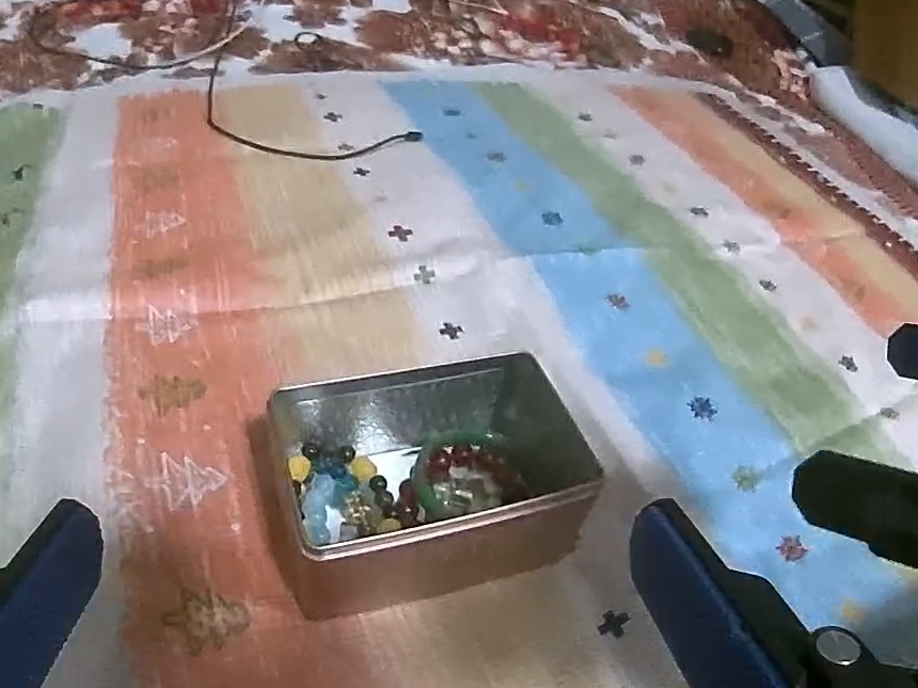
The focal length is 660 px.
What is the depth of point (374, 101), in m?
0.73
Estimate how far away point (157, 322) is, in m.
0.43
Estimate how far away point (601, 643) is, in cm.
27.6
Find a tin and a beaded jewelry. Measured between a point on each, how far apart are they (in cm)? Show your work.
Tin: at (440, 584), depth ≈ 29.1 cm
Beaded jewelry: at (408, 488), depth ≈ 34.0 cm
Gap in the image plane ≈ 3.8 cm
Depth gap = 34.0 − 29.1 = 4.9 cm
Total distance = √(gap in the image plane² + depth gap²) = √(3.8² + 4.9²) = 6.2 cm
